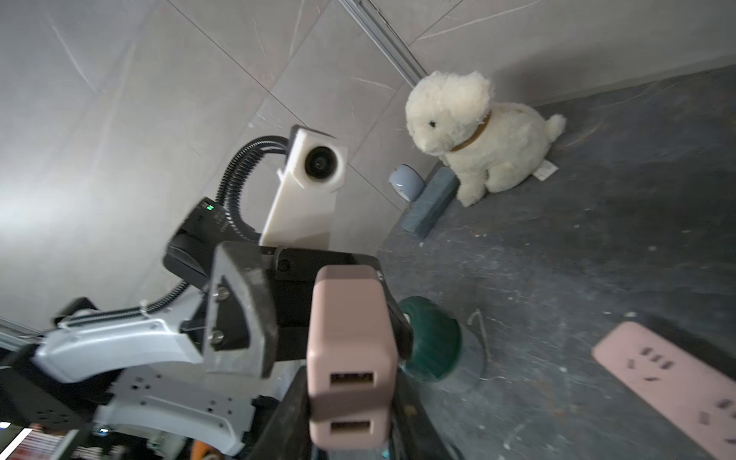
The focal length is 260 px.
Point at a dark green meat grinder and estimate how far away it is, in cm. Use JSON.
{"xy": [432, 338], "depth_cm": 28.7}
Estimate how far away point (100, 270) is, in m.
0.586
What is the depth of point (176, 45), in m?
0.529
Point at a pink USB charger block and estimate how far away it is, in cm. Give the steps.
Position in the image: (346, 318)
Edge pixels: (306, 357), (399, 357)
Span in pixels = 399 - 306 = 93 px
True span ≈ 2.5 cm
Distance from the camera = focal length · true span / span in pixels = 260 · 2.5 / 93 = 7.0 cm
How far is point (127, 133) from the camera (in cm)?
53.9
